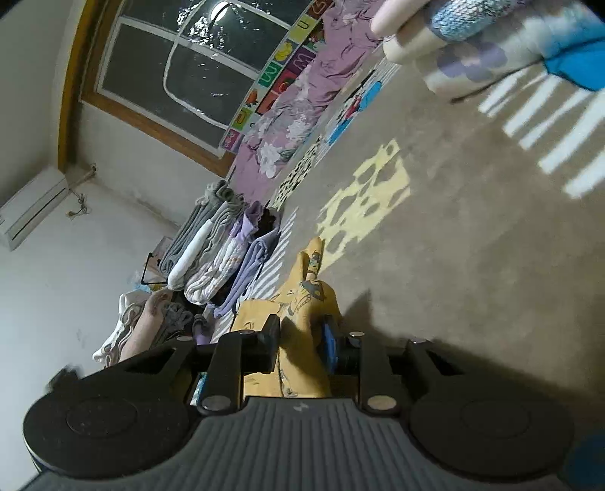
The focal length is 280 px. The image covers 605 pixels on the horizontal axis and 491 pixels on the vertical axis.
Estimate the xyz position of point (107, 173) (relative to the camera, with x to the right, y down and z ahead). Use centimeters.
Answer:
(-174.7, -74.3, 205.9)

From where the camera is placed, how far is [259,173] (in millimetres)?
1459

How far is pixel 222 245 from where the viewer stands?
0.550 meters

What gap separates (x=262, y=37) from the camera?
1234mm

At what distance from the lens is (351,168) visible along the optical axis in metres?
0.341

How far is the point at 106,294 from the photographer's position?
1661mm

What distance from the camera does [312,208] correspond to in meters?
0.407

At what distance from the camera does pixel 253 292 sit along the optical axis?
44.6cm

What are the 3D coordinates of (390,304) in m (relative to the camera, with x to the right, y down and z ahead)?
(0.050, 0.028, 0.149)

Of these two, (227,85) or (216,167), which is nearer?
(227,85)

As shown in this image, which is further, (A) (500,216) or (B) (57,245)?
(B) (57,245)

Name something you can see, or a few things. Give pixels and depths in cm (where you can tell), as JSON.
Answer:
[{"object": "purple floral quilt", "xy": [303, 98], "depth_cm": 119.6}, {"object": "window", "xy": [181, 64]}, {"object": "yellow garment", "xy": [303, 302], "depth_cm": 12.9}]

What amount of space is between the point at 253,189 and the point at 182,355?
1.538m

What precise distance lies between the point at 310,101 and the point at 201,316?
3.379ft

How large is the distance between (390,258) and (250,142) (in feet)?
5.137

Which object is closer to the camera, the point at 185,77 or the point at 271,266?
the point at 271,266

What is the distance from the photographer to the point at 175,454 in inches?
1.55

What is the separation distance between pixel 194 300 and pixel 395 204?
1.695ft
